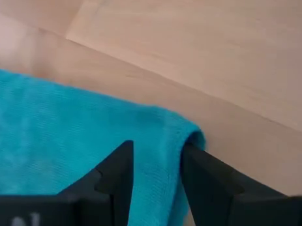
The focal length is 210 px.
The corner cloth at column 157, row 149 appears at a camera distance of 129 mm.
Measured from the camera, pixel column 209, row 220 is 75 mm away.
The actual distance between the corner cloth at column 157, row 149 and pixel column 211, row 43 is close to 75 mm.
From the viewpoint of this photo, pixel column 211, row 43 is 136 mm away.
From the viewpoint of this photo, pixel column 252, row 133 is 119 mm away.
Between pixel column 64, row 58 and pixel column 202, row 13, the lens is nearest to pixel column 202, row 13.
